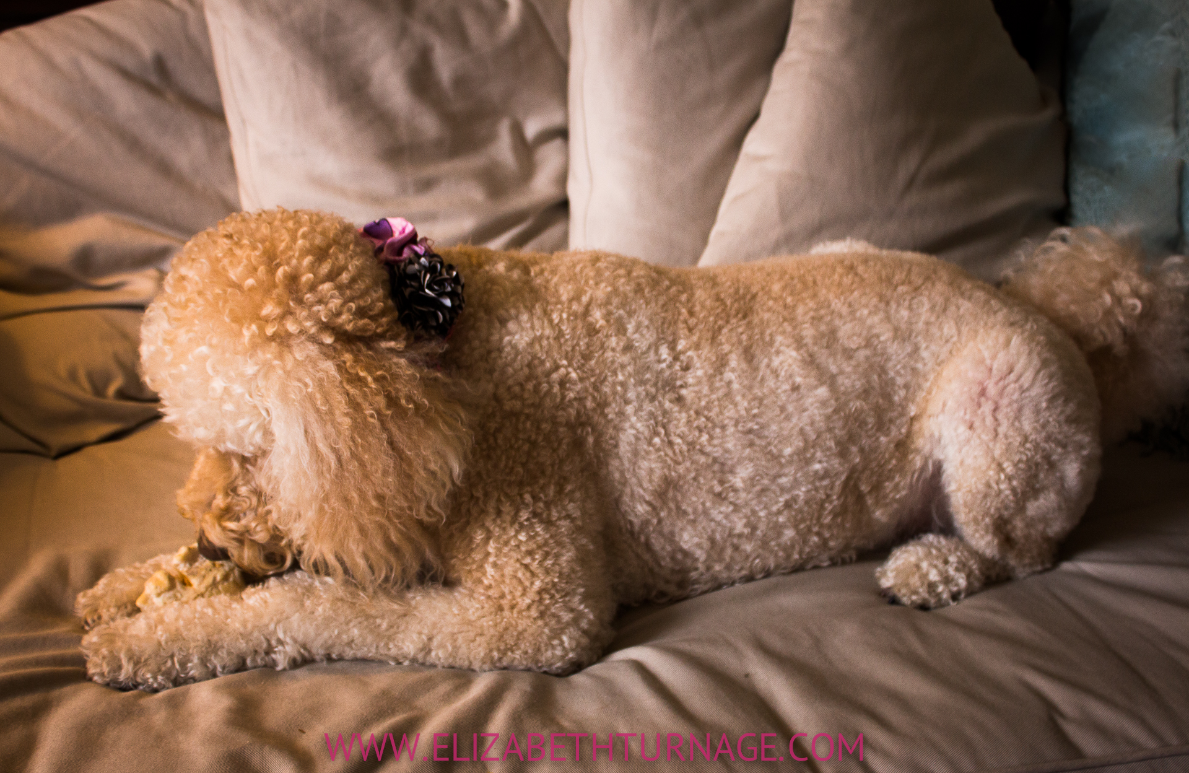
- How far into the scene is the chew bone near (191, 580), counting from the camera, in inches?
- 26.2 in, roughly.
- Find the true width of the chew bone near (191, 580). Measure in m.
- 0.037 m
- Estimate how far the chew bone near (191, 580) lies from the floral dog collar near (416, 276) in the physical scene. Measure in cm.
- Around 27.1 cm, point to point.
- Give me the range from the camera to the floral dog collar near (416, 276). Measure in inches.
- 23.9 in or so.
